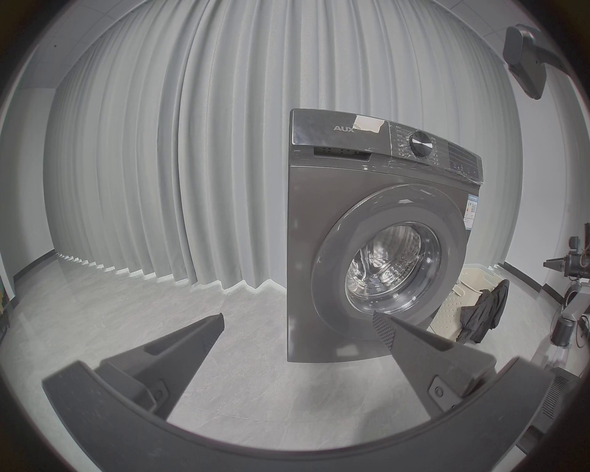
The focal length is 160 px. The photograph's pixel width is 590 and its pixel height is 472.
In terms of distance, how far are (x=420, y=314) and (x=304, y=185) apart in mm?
540

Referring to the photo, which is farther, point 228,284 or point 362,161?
point 228,284

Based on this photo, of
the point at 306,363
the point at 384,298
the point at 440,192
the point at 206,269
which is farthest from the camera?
the point at 206,269

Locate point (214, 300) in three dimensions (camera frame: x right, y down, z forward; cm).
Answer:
(-49.5, 39.9, 89.0)

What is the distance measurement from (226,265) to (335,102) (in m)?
1.141

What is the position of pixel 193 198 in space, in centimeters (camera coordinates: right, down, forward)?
(-58.7, -21.7, 81.7)

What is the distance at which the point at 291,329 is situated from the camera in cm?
46.8

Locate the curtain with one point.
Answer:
(153, 153)

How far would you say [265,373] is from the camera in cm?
50.5

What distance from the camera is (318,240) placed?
14.49 inches

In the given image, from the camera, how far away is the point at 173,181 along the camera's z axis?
2.413 ft

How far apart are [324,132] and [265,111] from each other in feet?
2.184

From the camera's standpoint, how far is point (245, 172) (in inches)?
30.73

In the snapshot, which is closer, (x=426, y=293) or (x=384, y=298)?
(x=426, y=293)

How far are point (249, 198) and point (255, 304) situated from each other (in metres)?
0.613

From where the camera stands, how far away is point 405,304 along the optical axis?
43.1cm

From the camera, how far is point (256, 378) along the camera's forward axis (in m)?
0.483

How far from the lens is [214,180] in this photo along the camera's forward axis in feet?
2.577
